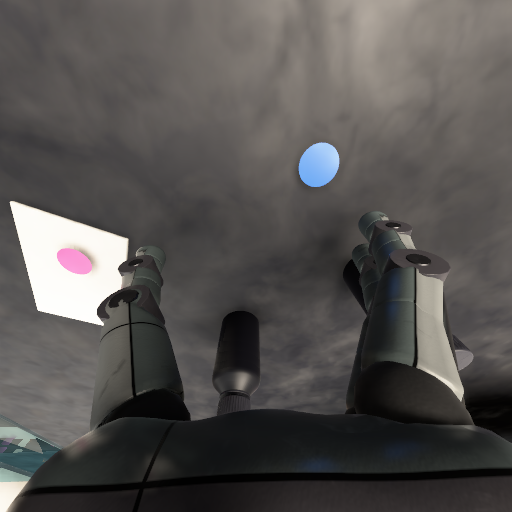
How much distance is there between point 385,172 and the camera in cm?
12.7

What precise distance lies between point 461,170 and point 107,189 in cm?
24.5

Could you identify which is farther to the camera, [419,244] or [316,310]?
[316,310]

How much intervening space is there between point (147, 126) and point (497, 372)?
495mm

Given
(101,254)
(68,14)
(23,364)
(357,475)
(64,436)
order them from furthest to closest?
1. (64,436)
2. (23,364)
3. (101,254)
4. (68,14)
5. (357,475)

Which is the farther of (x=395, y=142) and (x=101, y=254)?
(x=101, y=254)

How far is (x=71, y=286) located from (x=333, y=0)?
27.0 cm

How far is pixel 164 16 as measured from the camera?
0.090 meters

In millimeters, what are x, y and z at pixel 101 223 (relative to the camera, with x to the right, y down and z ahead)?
(-120, -25, 144)

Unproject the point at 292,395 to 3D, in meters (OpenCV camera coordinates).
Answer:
(0.058, 0.220, 0.293)

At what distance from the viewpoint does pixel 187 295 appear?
18.3cm

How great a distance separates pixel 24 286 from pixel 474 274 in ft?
1.384

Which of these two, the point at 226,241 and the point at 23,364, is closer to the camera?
the point at 226,241

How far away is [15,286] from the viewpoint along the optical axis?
6.92 inches

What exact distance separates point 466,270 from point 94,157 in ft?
1.021

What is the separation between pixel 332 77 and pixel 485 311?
27.3cm

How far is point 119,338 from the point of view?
6.1 centimetres

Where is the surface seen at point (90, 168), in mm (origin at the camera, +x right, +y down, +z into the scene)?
(-111, -59, 124)

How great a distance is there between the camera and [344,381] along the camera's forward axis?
271 mm

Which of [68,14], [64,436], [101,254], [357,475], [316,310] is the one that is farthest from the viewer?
[64,436]

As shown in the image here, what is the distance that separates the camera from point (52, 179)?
0.419ft

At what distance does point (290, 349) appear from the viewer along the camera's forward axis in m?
0.230

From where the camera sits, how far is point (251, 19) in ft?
0.298
